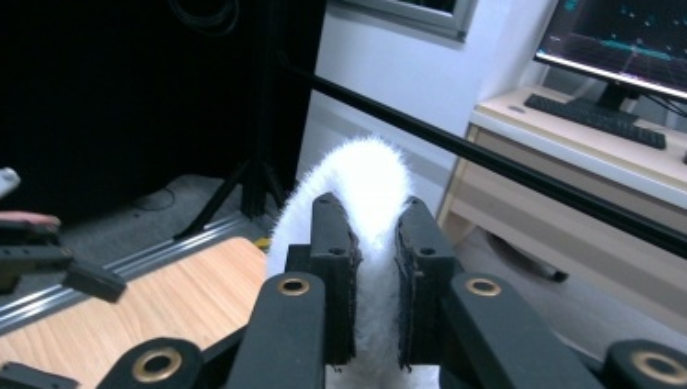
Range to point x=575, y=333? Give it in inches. The depth is 60.0 inches.
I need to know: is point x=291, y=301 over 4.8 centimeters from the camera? yes
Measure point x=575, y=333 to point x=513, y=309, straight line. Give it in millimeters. Close to 1766 millimeters.
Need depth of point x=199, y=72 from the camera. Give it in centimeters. Maybe 151.0 centimeters.
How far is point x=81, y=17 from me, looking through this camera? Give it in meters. The depth is 1.151 meters.
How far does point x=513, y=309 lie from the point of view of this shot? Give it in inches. It's about 2.5 inches away.
